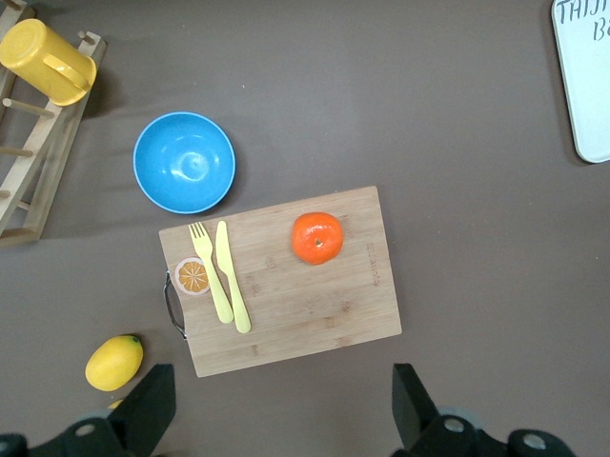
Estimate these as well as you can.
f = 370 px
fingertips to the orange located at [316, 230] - right by 0.022 meters, then up by 0.035 meters, then forward by 0.340 meters
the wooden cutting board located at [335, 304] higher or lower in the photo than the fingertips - higher
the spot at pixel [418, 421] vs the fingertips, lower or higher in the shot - lower
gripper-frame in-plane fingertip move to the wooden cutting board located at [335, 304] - right by 0.052 meters, then down by 0.083 meters
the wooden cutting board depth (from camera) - 0.569 meters
